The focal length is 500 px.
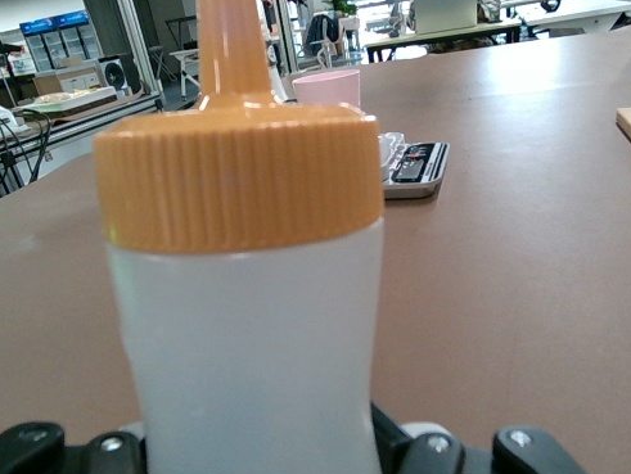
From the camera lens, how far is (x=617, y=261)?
0.337 metres

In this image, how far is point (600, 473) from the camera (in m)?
0.200

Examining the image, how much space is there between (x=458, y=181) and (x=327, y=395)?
0.471m

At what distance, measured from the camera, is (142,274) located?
7.9 centimetres

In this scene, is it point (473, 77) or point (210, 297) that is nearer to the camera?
point (210, 297)

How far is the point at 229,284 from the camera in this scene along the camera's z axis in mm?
75

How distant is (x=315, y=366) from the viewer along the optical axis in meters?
0.082

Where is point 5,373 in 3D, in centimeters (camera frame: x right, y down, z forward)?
(-20.8, 9.2, 34.3)

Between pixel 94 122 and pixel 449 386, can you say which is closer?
pixel 449 386

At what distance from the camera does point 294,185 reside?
0.073 m

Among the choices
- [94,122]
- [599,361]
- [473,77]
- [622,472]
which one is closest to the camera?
[622,472]

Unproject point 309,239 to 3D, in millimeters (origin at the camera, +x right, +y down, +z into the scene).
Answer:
(-1, 0, 76)

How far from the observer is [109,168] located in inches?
3.02

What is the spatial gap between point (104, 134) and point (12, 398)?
0.307 meters

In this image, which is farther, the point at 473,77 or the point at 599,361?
the point at 473,77

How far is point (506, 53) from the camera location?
1376mm

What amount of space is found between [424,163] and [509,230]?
0.513ft

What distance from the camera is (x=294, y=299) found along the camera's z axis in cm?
7.8

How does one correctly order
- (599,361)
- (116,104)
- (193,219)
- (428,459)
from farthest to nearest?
(116,104) > (599,361) > (428,459) > (193,219)

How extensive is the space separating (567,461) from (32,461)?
0.103 metres

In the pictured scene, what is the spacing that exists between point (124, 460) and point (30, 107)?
196.2 centimetres

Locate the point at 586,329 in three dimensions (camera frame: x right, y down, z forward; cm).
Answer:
(15.5, 5.3, 28.0)

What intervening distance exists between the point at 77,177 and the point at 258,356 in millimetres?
846
